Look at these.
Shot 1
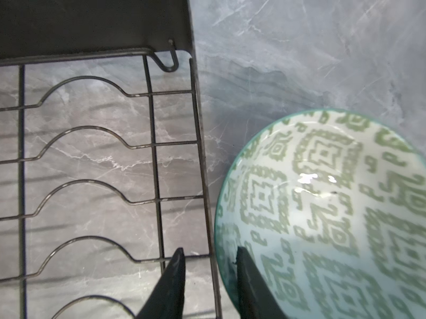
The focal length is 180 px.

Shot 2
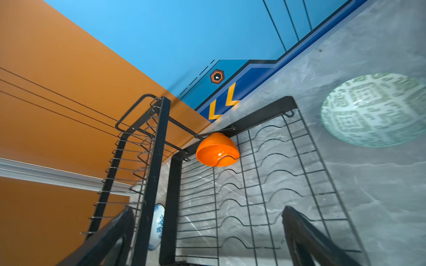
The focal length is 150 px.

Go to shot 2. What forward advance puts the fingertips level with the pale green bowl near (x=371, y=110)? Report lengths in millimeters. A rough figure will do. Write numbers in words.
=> one hundred eighty-two millimetres
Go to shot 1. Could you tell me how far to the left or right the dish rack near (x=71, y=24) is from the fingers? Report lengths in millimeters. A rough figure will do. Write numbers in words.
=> eighty millimetres left
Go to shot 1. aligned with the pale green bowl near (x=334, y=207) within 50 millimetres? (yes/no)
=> no
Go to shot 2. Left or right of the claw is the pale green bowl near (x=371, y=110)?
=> right
